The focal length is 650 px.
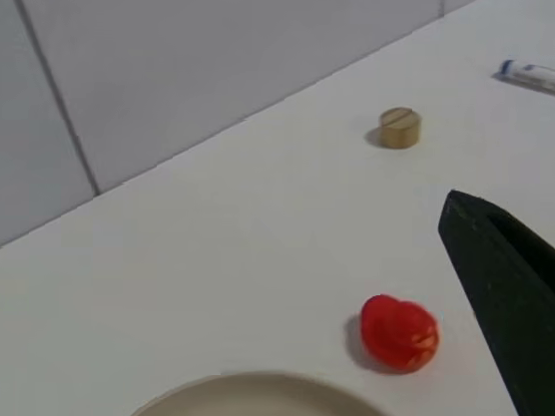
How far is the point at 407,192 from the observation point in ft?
1.705

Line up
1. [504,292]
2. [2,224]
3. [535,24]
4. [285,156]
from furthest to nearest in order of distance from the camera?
[535,24]
[285,156]
[2,224]
[504,292]

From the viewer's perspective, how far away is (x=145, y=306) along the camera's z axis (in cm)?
46.7

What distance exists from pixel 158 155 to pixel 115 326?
0.179m

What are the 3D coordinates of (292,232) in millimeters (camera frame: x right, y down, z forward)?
(9, 19, 502)

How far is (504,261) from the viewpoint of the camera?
10.7cm

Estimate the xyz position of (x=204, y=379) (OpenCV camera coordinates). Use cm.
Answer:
(-4.5, 10.3, 38.4)

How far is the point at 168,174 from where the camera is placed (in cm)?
56.9

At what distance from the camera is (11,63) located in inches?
17.17

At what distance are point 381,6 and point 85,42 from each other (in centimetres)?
30.8

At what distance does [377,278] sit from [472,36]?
31.1 centimetres

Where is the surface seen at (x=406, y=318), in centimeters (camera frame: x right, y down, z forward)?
(7.2, 6.4, 39.3)

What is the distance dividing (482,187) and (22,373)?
1.196 ft

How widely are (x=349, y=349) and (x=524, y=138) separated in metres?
0.237

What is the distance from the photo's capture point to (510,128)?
1.830ft

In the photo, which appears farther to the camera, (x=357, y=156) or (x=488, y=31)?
(x=488, y=31)

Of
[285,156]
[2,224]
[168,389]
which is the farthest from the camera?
[285,156]

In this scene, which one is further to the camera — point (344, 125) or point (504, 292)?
point (344, 125)

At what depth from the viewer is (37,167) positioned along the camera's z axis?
49.8cm

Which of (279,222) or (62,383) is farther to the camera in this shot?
(279,222)

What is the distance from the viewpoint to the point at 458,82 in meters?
0.610

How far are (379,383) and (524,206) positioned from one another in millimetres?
179

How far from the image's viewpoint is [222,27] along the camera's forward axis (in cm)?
53.9
